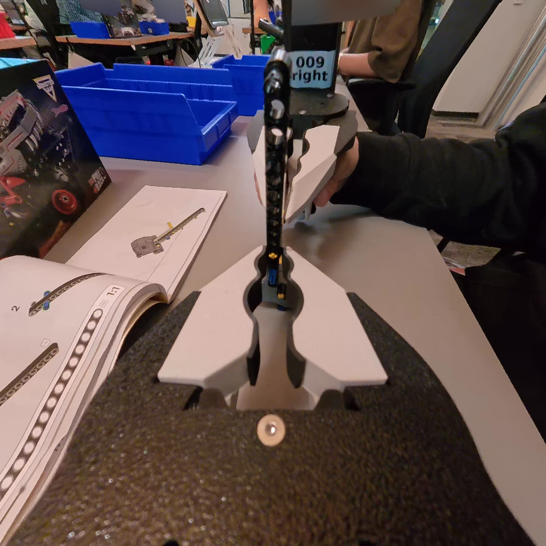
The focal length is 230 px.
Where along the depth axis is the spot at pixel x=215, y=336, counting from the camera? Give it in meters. roughly 0.076 m
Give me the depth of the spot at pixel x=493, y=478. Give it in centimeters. roughly 13.4 cm
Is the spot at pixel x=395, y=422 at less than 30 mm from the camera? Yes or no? no
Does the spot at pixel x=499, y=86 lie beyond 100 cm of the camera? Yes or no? yes
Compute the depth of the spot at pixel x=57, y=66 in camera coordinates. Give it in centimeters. roughly 317.6 cm
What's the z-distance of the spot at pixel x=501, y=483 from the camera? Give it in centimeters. roughly 13.3 cm
